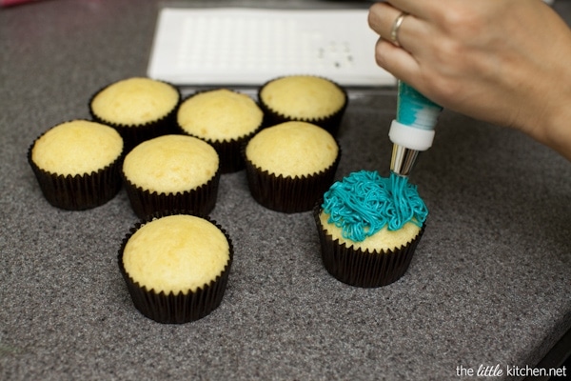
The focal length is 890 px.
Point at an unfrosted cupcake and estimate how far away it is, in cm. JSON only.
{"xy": [176, 267], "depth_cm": 54.1}
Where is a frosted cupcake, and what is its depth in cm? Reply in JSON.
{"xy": [369, 228], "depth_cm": 56.7}
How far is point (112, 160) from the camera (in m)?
0.633
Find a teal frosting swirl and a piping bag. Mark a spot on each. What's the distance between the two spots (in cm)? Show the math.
Teal frosting swirl: pixel (372, 204), depth ≈ 57.0 cm
Piping bag: pixel (411, 128), depth ≈ 52.6 cm
Offset in the image plane ≈ 4.9 cm
Depth offset = 57.0 - 52.6 = 4.4 cm
Straight-line distance = √(offset in the image plane² + depth offset²) = √(4.9² + 4.4²) = 6.6 cm
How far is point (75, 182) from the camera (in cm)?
61.3
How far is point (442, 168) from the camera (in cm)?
68.4
